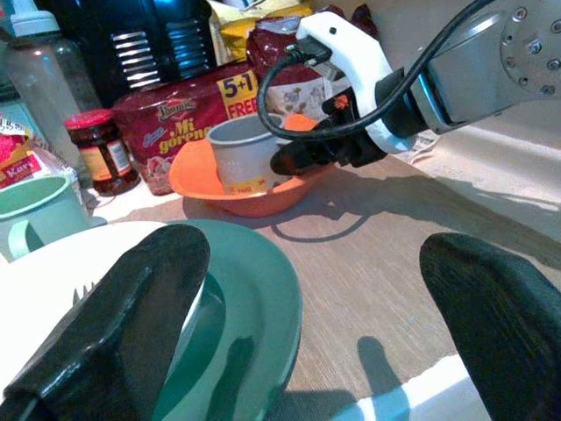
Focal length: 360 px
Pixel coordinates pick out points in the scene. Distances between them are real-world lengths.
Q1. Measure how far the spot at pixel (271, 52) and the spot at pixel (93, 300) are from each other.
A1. Around 42.2 cm.

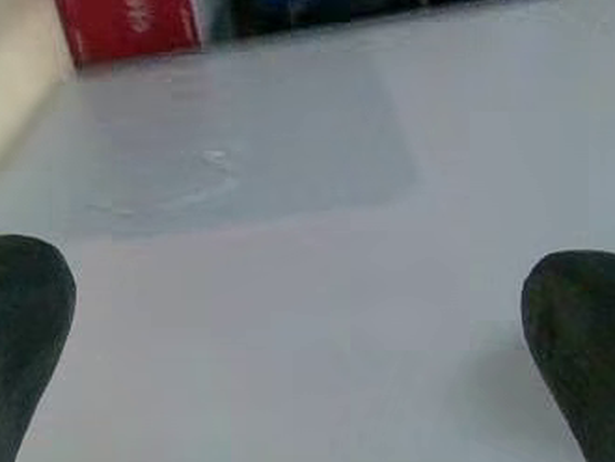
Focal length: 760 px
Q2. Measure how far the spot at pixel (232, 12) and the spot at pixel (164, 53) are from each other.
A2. Around 13.1 cm.

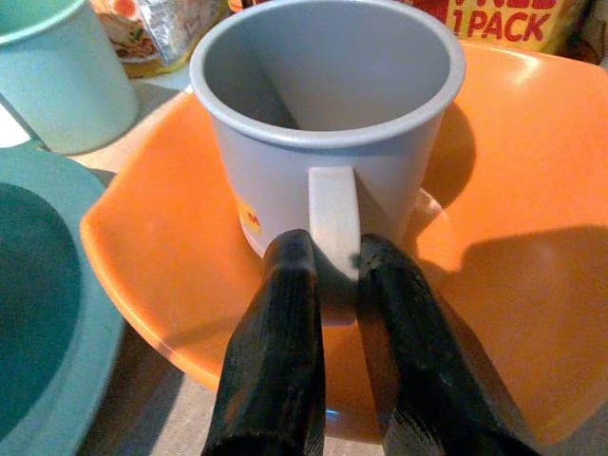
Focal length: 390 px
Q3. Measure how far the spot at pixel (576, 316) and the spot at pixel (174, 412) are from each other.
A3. Around 13.3 cm.

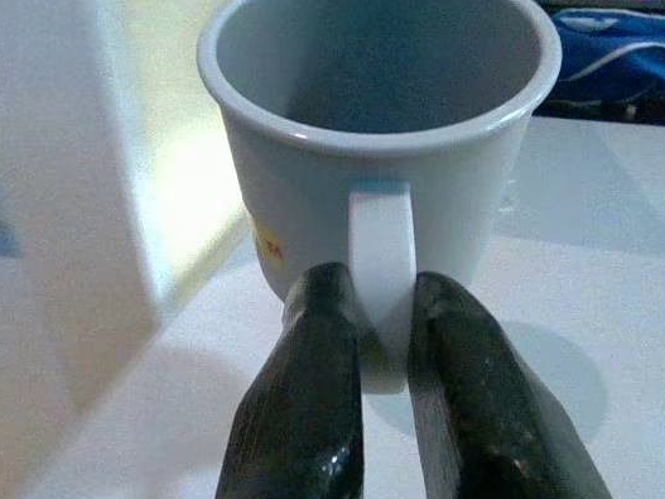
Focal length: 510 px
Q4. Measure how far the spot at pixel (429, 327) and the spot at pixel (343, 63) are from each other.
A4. Around 11.1 cm.

